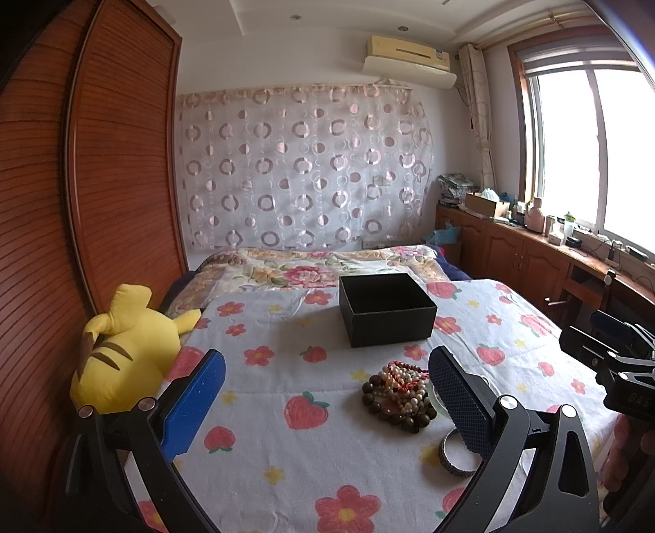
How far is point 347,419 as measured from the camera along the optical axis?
24.2 cm

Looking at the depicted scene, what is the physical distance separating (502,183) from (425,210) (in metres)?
0.832

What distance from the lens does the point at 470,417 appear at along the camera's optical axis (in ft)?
0.221

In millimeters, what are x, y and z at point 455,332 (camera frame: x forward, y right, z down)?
(375, 214, 88)

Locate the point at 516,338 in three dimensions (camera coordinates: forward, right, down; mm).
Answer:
(339, 330, 102)

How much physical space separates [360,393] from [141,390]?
0.497m

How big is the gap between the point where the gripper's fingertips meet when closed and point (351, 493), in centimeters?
15.9

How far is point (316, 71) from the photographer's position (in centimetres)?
165.2

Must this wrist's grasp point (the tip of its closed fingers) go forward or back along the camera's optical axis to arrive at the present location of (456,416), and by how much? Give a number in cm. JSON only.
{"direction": "back", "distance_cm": 5.4}

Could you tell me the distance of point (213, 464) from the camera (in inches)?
7.09

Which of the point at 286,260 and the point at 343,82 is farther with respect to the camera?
the point at 343,82

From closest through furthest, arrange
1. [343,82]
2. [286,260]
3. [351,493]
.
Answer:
[351,493], [286,260], [343,82]

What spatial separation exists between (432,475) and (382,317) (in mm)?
216

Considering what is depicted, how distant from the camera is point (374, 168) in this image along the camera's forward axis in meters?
2.058

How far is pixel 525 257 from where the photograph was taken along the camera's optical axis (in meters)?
1.227

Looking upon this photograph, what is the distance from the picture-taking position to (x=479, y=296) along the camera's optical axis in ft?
1.579

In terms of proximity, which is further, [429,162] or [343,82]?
[429,162]

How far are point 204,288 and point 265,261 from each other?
42.7 centimetres

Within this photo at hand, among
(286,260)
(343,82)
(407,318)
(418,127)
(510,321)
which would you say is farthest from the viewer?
(418,127)

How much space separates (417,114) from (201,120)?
76.94 inches

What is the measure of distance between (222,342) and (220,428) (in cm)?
16.6

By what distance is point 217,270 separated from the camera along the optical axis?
124.0 cm

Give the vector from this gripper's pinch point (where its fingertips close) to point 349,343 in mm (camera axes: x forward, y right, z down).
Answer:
(236, 34, 61)

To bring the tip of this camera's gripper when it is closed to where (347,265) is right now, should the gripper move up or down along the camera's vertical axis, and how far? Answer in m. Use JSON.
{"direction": "up", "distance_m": 0.108}

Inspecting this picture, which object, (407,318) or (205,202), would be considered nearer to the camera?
(407,318)

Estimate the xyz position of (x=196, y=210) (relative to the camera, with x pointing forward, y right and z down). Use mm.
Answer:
(2003, -1178, -619)

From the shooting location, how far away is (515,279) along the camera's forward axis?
1332mm
